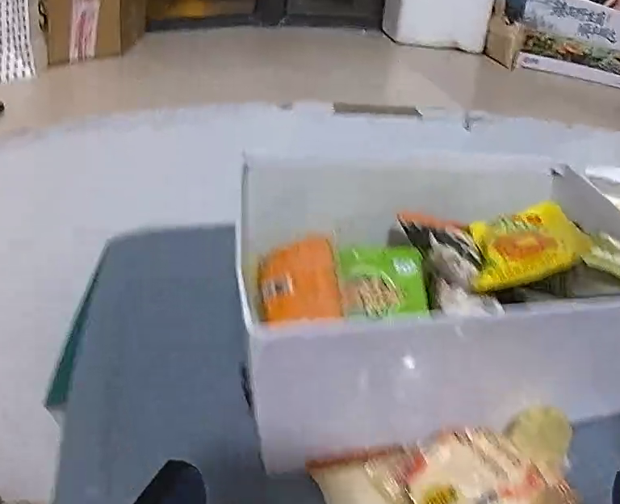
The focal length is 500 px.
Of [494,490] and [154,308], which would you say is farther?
[154,308]

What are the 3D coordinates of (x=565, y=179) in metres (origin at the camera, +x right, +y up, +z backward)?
(0.226, 0.071, -0.403)

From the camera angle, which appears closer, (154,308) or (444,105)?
(154,308)

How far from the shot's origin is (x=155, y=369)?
0.347 meters

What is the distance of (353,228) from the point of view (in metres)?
0.419

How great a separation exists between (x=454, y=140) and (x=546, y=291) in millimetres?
246

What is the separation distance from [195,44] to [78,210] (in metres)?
0.385

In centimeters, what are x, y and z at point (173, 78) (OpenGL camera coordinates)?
(-16.6, 20.3, -54.5)

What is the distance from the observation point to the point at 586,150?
51.8 cm

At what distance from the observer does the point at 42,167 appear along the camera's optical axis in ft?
1.463

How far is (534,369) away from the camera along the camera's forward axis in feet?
0.825

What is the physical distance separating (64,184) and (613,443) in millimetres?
537

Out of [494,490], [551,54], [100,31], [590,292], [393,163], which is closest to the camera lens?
[494,490]

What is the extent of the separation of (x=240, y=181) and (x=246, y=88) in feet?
0.720

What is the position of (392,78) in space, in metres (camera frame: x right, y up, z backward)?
(0.092, 0.212, -0.574)

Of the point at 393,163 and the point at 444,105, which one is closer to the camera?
the point at 393,163

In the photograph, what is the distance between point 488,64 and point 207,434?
703 millimetres

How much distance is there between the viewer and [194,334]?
1.236ft

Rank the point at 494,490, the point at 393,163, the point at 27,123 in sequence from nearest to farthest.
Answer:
the point at 494,490 → the point at 393,163 → the point at 27,123

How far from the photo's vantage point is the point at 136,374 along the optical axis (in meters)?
0.342

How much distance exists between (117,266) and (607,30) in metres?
0.861

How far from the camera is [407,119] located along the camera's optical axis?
0.479 m

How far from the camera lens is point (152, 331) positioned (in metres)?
0.381
